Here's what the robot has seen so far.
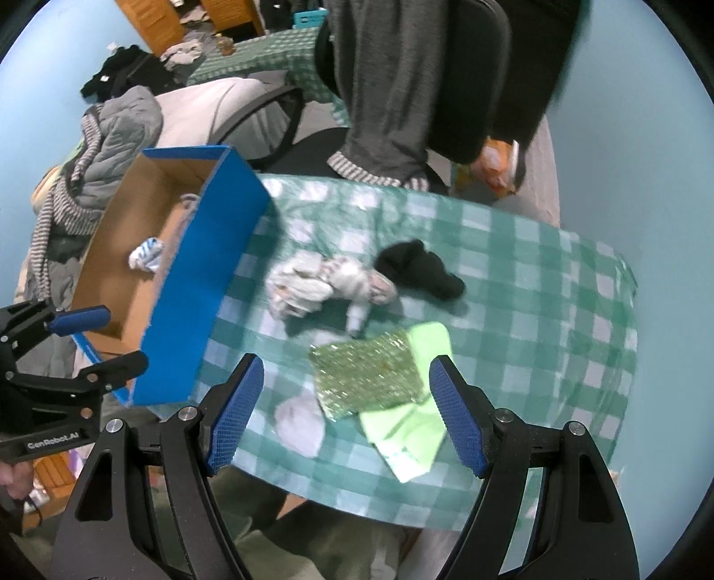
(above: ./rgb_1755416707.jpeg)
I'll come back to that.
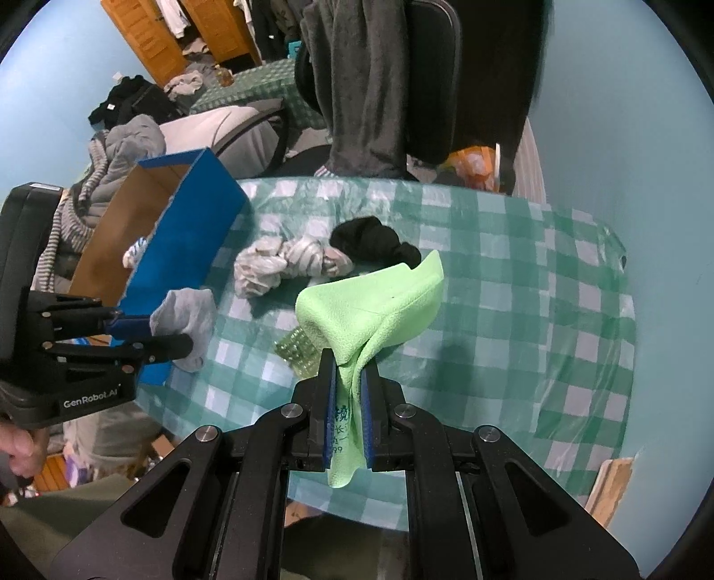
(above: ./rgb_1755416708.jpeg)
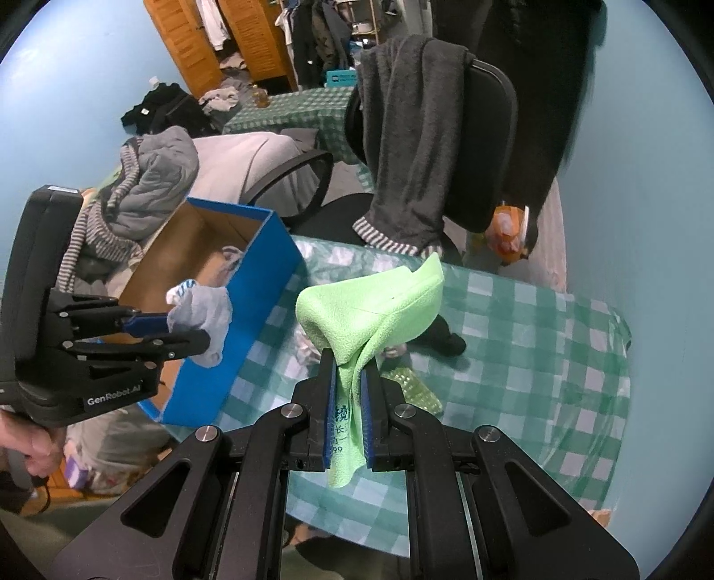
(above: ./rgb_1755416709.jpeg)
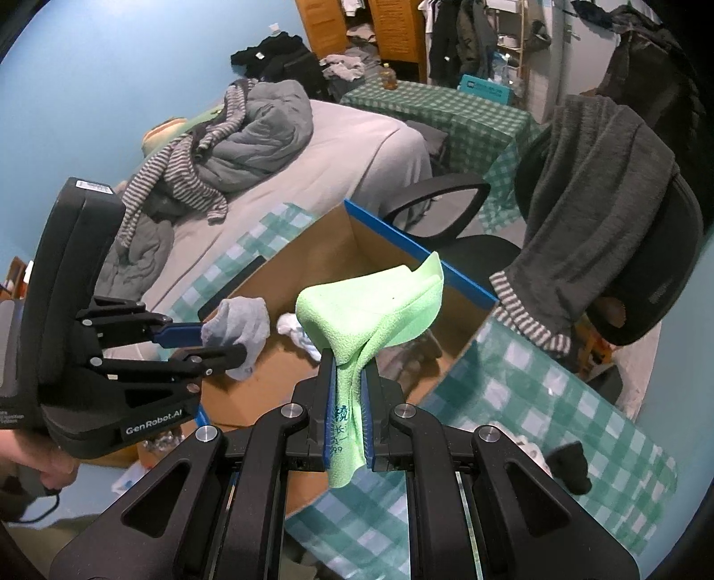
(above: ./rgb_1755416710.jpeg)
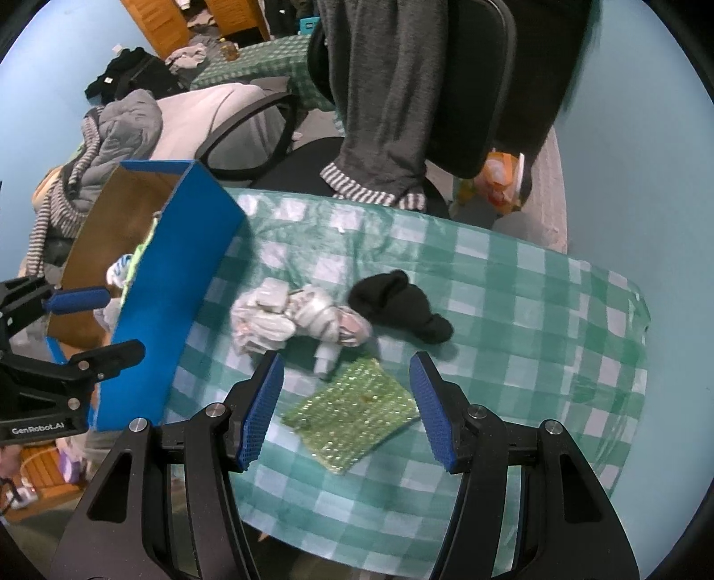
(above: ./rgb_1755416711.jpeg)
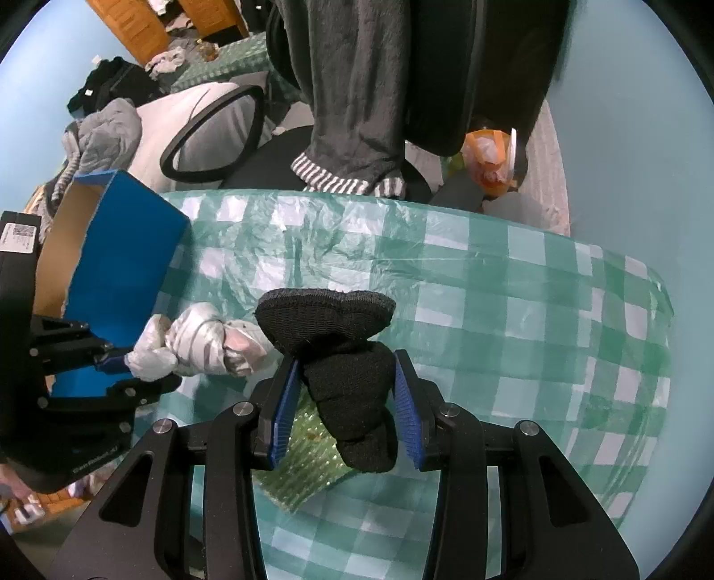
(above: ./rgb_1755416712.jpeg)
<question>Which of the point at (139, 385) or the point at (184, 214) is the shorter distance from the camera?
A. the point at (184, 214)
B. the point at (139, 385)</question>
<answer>B</answer>
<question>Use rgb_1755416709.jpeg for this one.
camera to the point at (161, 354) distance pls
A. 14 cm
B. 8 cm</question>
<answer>A</answer>
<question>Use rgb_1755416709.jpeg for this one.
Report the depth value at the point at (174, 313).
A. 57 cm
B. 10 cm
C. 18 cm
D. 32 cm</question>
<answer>C</answer>
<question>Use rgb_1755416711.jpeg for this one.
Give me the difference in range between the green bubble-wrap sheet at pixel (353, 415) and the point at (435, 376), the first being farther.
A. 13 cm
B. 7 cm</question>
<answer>A</answer>
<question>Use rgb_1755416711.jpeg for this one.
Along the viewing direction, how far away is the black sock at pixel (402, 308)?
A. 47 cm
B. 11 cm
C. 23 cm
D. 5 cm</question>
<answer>C</answer>
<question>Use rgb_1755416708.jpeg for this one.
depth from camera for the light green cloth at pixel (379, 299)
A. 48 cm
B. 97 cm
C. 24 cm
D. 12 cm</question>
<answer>D</answer>
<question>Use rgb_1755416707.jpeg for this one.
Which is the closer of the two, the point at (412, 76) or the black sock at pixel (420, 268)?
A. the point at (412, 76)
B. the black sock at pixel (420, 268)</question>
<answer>B</answer>
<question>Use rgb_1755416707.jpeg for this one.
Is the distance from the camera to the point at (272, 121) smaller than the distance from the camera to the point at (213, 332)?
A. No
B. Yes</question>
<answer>A</answer>
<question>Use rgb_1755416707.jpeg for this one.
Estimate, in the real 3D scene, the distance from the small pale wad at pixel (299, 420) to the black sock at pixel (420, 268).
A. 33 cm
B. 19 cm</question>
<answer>B</answer>
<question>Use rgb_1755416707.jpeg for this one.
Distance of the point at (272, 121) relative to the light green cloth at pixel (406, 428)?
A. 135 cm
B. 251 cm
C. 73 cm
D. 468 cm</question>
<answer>A</answer>
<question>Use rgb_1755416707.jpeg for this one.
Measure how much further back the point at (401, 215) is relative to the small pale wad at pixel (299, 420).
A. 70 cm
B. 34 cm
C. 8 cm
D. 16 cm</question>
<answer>C</answer>
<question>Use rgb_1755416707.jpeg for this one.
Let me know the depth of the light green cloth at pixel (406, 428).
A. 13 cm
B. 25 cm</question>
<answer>B</answer>
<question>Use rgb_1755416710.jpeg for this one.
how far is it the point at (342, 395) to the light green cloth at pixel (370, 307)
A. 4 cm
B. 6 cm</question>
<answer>A</answer>
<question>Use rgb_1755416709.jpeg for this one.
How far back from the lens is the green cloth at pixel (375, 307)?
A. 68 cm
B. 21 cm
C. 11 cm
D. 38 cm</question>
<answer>C</answer>
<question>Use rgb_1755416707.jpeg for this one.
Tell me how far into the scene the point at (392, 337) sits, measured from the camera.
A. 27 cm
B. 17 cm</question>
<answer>A</answer>
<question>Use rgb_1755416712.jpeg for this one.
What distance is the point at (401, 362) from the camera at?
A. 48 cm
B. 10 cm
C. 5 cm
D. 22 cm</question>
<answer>B</answer>
